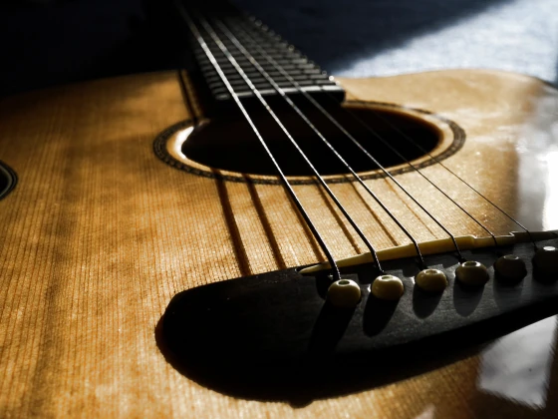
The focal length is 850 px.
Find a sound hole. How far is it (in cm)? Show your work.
Pixel: (353, 119)
Opposite edges: (181, 147), (440, 135)
Span in pixels = sqrt((440 - 181)^2 + (147 - 135)^2) = 259 px
True span: about 9.8 cm
Distance = focal length * true span / span in pixels = 850 * 9.8 / 259 = 32.2 cm
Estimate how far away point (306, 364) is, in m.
0.19
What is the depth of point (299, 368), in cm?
18.8
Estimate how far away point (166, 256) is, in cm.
22.2
